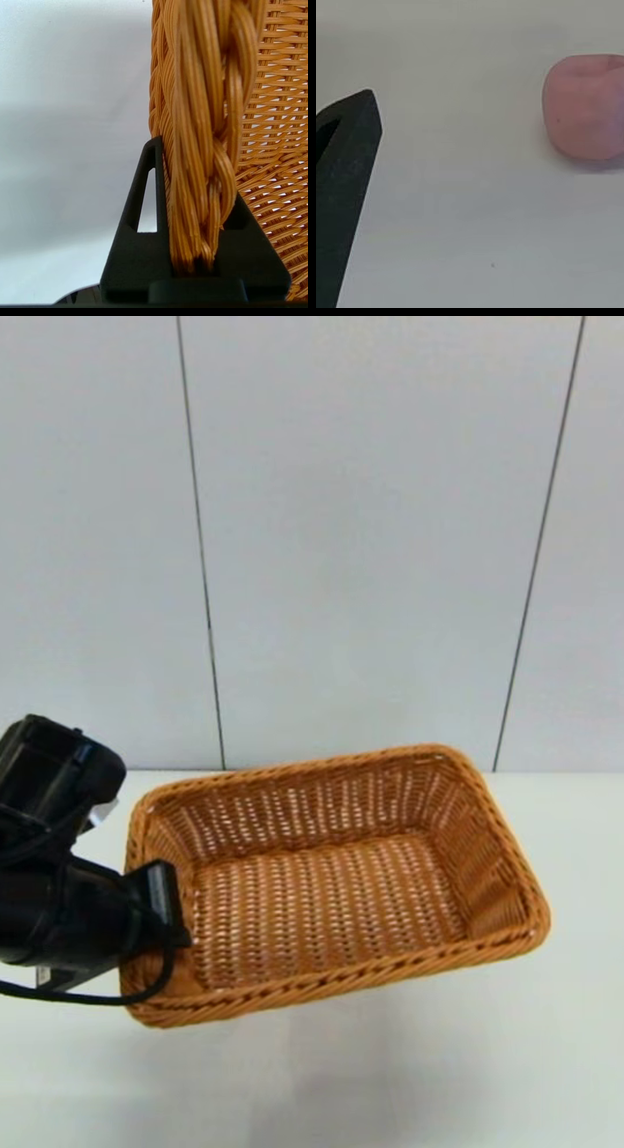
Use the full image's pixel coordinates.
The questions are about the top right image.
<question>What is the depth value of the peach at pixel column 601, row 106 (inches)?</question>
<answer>Roughly 13.9in</answer>
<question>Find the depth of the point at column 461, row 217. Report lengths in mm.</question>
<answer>Roughly 371mm</answer>
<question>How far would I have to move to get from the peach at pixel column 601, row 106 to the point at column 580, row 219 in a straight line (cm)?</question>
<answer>Roughly 6.1cm</answer>
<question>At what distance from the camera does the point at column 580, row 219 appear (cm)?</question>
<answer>Roughly 35.9cm</answer>
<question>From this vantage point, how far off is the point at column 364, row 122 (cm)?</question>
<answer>Roughly 11.8cm</answer>
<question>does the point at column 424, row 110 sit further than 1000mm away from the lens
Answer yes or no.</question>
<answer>No</answer>
